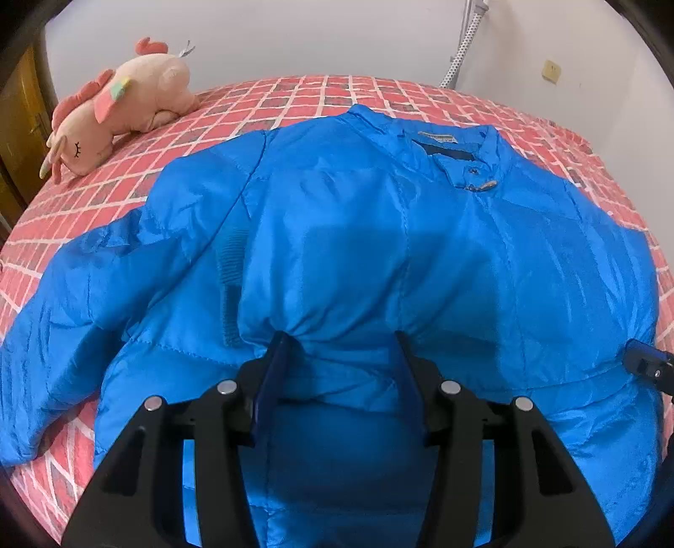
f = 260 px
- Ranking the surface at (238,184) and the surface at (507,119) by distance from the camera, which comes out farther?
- Of the pair the surface at (238,184) and the surface at (507,119), the one farther out is the surface at (507,119).
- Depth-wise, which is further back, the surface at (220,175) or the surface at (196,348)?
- Between the surface at (220,175) and the surface at (196,348), the more distant from the lens is the surface at (220,175).
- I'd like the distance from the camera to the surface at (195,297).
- In this image, the depth of the surface at (195,297) is roughly 112 mm.
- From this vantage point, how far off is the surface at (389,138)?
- The z-distance from the camera to the surface at (389,138) is 196 mm.
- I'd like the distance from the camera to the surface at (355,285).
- Relative to the camera, the surface at (355,285) sits at a depth of 110 mm.
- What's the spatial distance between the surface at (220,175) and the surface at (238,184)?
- Measured point to point, the surface at (220,175) and the surface at (238,184) are 18 mm apart.
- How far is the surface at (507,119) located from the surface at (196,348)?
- The vector from the surface at (507,119) to the surface at (196,348) has a length of 567 mm.
